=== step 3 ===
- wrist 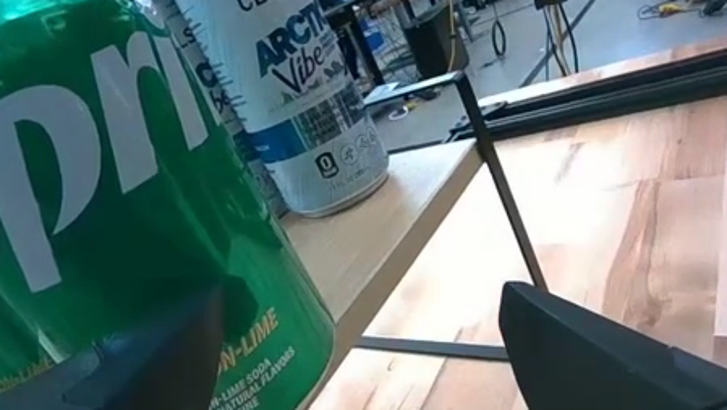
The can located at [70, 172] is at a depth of 94 millimetres.
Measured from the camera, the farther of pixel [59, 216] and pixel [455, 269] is pixel [455, 269].
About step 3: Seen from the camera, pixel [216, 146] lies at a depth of 114 millimetres.
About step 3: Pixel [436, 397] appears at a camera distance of 322 millimetres.
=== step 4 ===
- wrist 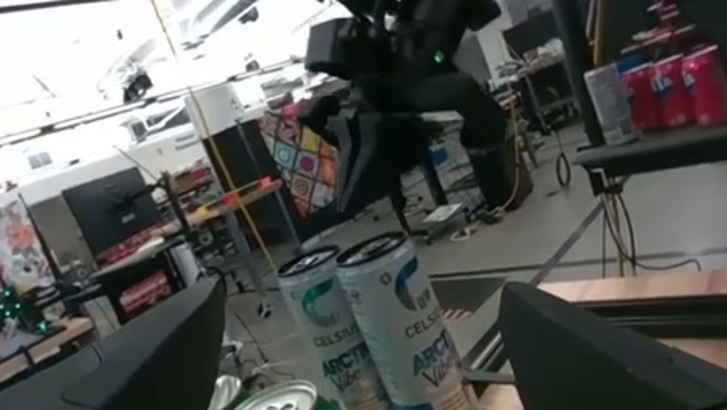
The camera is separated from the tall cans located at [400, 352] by 333 millimetres.
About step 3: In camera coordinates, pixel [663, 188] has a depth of 420 millimetres.
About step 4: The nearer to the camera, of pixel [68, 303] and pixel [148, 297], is pixel [68, 303].
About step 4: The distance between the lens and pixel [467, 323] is 2841 millimetres.
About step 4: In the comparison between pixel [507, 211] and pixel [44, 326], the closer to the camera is pixel [44, 326].
